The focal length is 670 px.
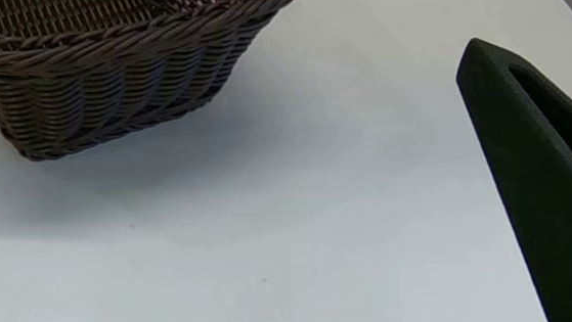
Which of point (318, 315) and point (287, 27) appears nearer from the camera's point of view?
point (318, 315)

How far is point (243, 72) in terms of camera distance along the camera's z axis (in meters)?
0.533

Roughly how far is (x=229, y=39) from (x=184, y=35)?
0.136 ft

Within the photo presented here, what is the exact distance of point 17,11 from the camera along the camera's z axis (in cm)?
51.3

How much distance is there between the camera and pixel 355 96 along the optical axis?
1.776 feet

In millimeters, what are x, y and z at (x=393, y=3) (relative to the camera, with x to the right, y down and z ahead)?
(97, -146, 651)

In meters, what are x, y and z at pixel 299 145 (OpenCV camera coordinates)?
(0.007, -0.011, 0.487)

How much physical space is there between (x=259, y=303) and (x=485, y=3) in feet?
1.378

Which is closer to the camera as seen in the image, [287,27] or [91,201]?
[91,201]

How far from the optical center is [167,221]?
0.415 metres

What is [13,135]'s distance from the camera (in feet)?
1.304

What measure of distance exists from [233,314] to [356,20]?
326 millimetres

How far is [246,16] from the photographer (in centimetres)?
40.8

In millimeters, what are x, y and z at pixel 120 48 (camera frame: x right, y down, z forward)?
(-91, -63, 361)

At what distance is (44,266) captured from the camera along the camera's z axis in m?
0.370

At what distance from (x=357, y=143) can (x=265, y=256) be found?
0.422 feet

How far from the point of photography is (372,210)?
462mm

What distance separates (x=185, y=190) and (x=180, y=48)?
9.5cm

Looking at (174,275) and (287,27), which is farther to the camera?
(287,27)

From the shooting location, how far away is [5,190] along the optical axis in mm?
398

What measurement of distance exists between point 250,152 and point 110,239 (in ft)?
0.405
